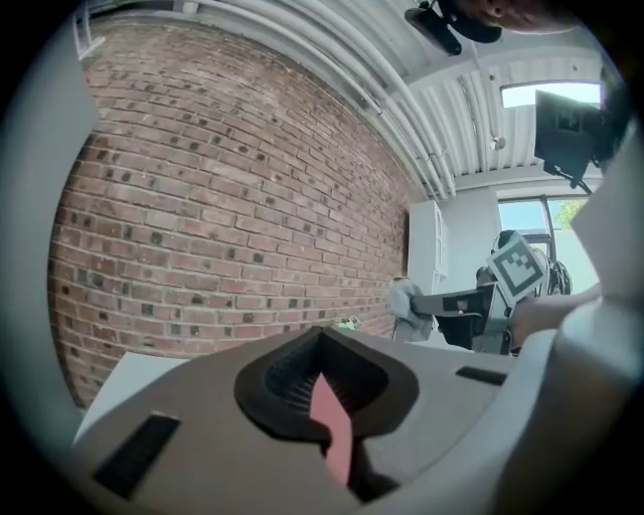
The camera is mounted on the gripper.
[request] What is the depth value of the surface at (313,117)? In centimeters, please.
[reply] Roughly 72.2 centimeters.
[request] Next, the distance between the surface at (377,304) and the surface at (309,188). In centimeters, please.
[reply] Roughly 96.1 centimeters.
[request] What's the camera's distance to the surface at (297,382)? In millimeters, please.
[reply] Roughly 74 millimeters.
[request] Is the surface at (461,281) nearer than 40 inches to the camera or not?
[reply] Nope.
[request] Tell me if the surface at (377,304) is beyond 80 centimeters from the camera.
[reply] Yep.
